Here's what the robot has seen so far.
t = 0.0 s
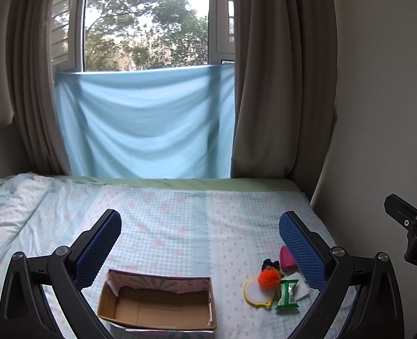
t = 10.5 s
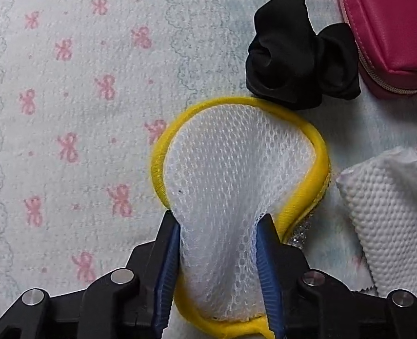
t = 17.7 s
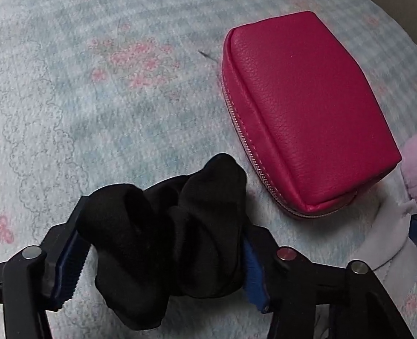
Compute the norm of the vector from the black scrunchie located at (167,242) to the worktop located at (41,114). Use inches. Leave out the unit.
4.1

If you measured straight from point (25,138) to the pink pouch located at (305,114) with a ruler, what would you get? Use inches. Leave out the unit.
5.7

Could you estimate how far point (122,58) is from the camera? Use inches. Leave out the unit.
5.8

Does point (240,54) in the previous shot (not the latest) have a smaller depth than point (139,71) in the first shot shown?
yes

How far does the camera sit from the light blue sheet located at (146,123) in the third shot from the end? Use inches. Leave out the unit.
44.1

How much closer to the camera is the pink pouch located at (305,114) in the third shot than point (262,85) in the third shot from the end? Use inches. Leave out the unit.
28.4

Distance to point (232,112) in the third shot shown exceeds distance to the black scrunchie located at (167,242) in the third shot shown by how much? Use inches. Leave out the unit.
1.6

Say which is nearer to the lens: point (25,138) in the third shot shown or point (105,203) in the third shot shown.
point (105,203) in the third shot shown

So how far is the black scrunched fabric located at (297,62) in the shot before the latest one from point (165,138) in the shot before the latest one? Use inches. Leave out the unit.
2.6

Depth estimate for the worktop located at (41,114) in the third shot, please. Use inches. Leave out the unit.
4.9

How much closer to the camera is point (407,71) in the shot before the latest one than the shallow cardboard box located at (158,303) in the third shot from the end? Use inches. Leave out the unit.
12.9

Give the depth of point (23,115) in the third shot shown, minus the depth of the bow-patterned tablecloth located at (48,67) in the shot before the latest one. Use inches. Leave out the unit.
-1.1

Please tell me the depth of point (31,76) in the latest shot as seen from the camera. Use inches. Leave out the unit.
5.2

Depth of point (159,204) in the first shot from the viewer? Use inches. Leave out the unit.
34.7

